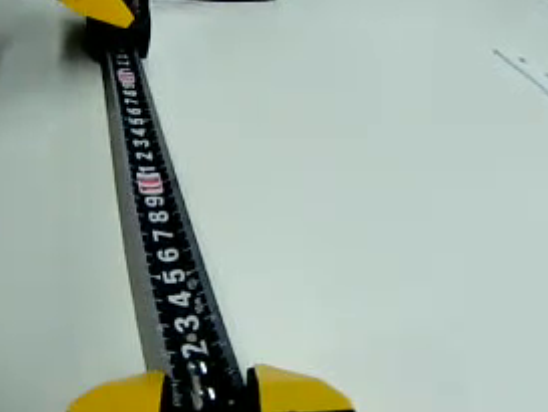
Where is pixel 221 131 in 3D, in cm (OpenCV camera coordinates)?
(-2.9, -4.1, 23.2)

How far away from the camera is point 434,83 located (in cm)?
31.5

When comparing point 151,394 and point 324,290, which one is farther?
point 324,290

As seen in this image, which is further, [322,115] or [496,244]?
[322,115]

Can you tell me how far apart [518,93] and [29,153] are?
39.1 centimetres

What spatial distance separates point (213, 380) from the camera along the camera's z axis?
0.122 meters

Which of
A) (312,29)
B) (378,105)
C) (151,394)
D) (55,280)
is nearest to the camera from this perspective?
(151,394)

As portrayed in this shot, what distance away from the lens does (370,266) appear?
0.597 ft

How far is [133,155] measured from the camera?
195 millimetres

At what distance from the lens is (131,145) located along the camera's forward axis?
0.201 m

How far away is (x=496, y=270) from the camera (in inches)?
7.46

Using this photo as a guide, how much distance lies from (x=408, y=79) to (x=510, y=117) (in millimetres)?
92

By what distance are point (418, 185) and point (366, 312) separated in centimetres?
8.9

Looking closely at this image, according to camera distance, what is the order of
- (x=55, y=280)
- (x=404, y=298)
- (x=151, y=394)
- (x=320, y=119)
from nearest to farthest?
(x=151, y=394) → (x=55, y=280) → (x=404, y=298) → (x=320, y=119)

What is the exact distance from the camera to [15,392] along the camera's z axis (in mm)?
117

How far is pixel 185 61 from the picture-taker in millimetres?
284

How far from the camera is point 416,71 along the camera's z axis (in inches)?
12.80

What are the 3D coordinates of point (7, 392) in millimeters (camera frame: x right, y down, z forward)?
(-90, 68, 117)

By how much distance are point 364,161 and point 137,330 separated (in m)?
0.149

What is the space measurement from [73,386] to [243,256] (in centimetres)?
8.6

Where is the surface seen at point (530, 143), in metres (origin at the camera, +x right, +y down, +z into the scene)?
(0.196, -0.042, 0.277)

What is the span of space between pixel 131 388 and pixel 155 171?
119 millimetres

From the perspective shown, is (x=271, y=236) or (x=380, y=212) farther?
(x=380, y=212)
